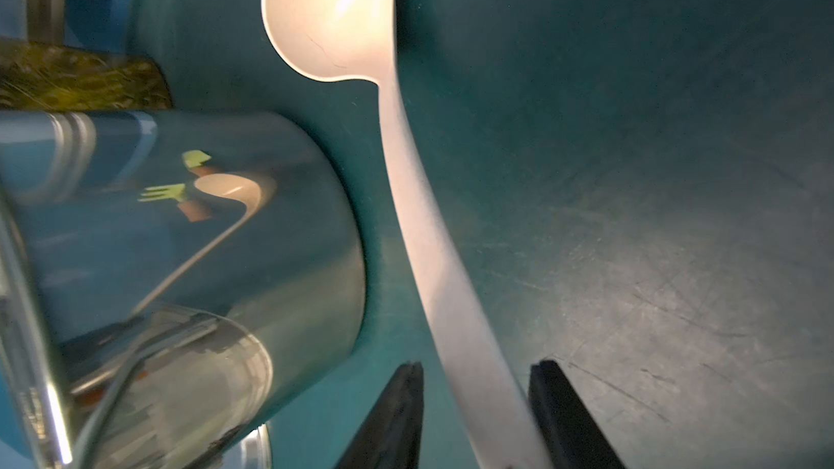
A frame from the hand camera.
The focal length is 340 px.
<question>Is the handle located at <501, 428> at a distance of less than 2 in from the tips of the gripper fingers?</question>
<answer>yes</answer>
